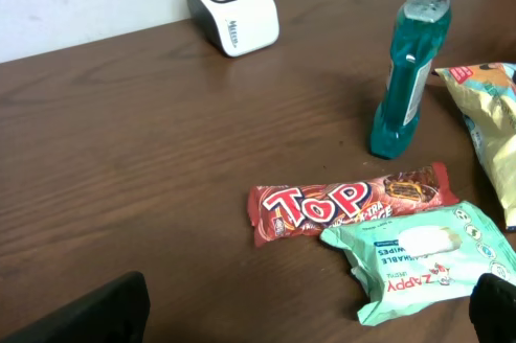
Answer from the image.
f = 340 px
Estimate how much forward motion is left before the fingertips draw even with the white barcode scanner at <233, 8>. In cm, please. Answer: 39.2
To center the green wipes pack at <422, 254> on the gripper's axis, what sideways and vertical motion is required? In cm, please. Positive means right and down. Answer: [7.5, 7.2]
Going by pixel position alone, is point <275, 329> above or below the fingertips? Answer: below
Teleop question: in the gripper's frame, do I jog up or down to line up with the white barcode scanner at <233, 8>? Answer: up
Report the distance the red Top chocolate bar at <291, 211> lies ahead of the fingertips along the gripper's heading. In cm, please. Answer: 14.8
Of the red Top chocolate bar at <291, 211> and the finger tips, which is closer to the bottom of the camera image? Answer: the finger tips
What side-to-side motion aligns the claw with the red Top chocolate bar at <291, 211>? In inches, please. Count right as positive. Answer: -0.4
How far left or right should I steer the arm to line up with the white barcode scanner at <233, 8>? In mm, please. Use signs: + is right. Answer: -90
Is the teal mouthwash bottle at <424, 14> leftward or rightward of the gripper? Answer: right
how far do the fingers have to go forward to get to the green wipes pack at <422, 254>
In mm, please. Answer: 103
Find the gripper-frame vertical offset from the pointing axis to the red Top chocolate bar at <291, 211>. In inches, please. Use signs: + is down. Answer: 2.7
